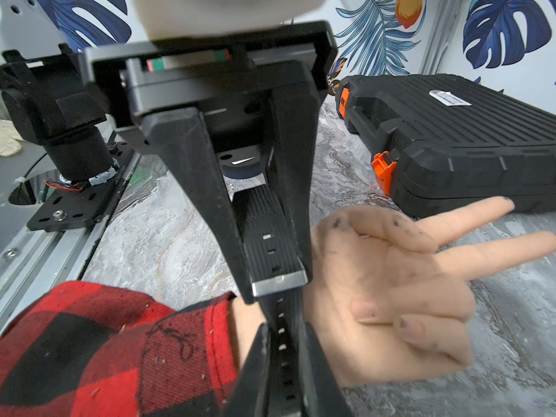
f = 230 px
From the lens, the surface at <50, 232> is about 10.8 in away.
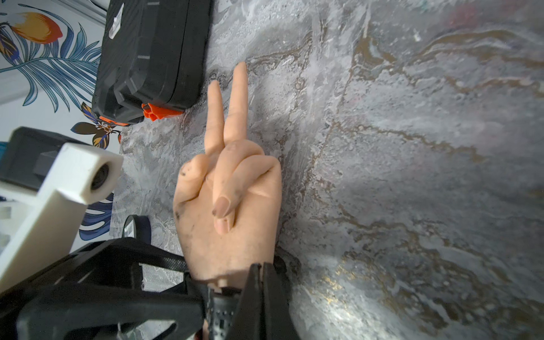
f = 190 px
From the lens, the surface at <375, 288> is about 4.3 in away.
